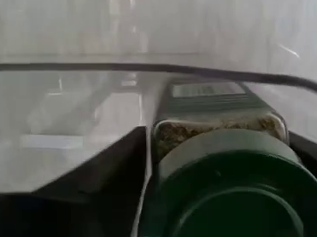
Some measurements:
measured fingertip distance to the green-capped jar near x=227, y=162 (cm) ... 4.3
